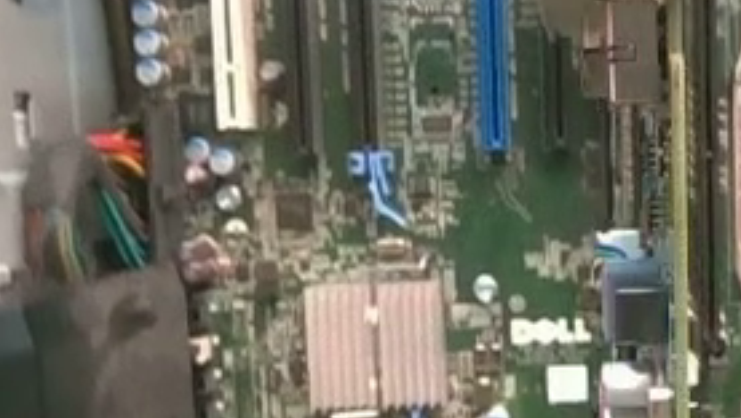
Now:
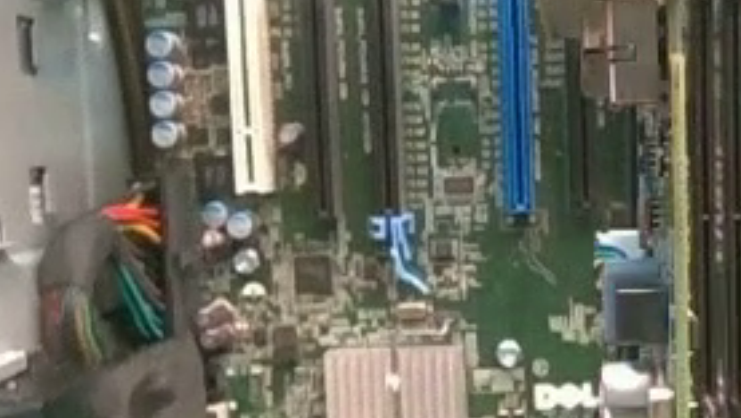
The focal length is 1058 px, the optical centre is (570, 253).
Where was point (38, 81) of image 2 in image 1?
[24, 11]
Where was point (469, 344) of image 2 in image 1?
[447, 280]
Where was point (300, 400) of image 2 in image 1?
[282, 335]
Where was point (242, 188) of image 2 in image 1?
[224, 125]
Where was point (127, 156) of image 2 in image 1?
[111, 91]
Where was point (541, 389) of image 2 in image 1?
[518, 325]
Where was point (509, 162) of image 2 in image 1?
[486, 100]
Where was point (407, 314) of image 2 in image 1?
[386, 250]
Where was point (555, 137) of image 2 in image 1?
[530, 76]
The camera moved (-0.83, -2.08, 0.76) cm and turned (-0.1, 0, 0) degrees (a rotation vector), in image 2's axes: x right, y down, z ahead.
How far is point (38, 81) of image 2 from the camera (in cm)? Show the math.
In image 1: (24, 11)
Lens distortion: small
Corrected for the turn = (24, 11) rotated by (0.1, 0, 0) degrees = (24, 9)
Parallax in y = 9 - 81 = -72 px
Pixels from centre = 9 - 253 = -244 px
Depth = (focal length · move down - pixels from centre · move ahead) / parallax = (1058 · (-2.08) - (-244) · 0.76) / (-72) = (-2200.64 - (-185.44)) / (-72) = -2015.2 / (-72) = 28.0 cm
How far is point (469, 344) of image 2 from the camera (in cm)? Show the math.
In image 1: (447, 280)
Lens distortion: small
Corrected for the turn = (447, 280) rotated by (0.1, 0, 0) degrees = (447, 278)
Parallax in y = 278 - 344 = -66 px
Pixels from centre = 278 - 253 = 25 px
Depth = (focal length · move down - pixels from centre · move ahead) / parallax = (1058 · (-2.08) - 25 · 0.76) / (-66) = (-2200.64 - 19) / (-66) = -2219.64 / (-66) = 33.6 cm
